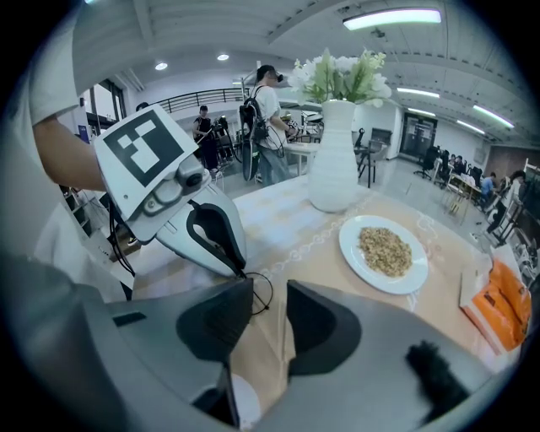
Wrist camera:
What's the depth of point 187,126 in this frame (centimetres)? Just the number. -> 357.1
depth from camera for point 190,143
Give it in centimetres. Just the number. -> 10.2
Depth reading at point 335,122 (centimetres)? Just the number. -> 16.6
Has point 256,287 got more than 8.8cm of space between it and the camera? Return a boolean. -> True
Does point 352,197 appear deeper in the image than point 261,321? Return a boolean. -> True
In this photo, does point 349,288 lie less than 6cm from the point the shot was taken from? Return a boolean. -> False
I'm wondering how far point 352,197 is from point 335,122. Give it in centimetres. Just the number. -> 14.1
